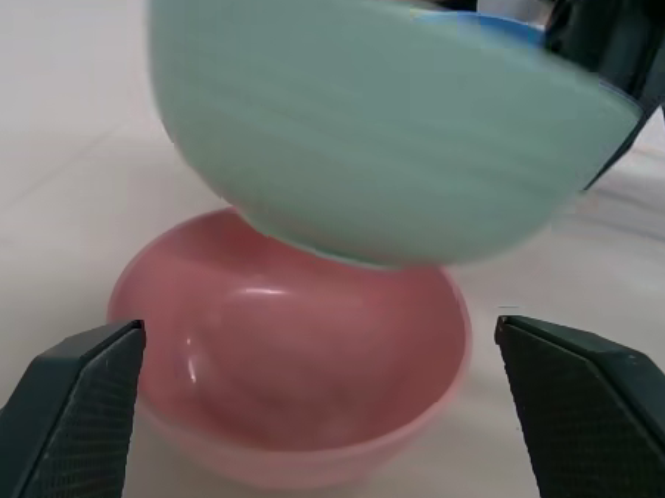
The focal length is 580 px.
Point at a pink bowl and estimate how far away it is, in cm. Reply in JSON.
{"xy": [291, 366], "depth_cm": 24.6}
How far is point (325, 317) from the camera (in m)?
0.262
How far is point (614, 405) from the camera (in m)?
0.069
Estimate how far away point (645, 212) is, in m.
0.375
